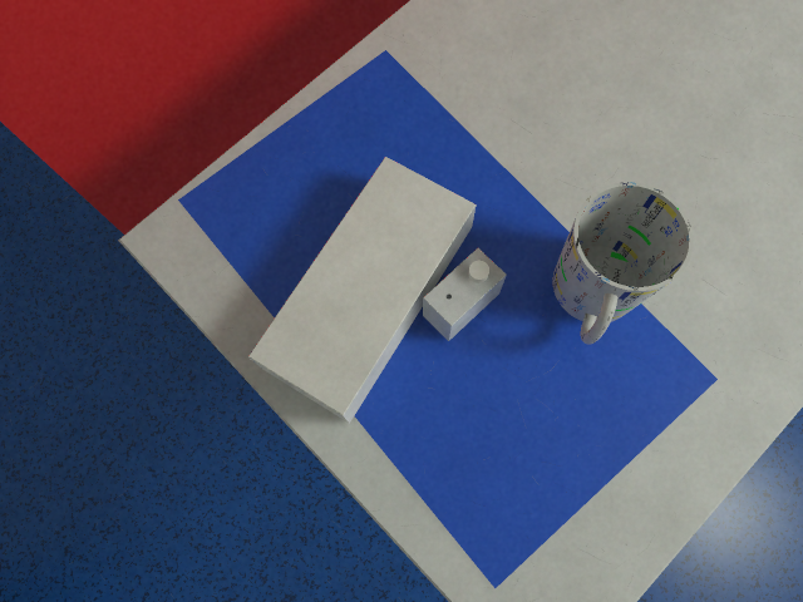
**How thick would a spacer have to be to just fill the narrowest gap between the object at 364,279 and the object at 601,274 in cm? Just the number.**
8.1

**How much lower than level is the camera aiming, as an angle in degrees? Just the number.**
73

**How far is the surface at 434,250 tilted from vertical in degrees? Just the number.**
90

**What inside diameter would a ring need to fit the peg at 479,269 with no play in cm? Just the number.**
1.7

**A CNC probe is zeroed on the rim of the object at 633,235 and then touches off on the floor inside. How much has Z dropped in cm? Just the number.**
10.5

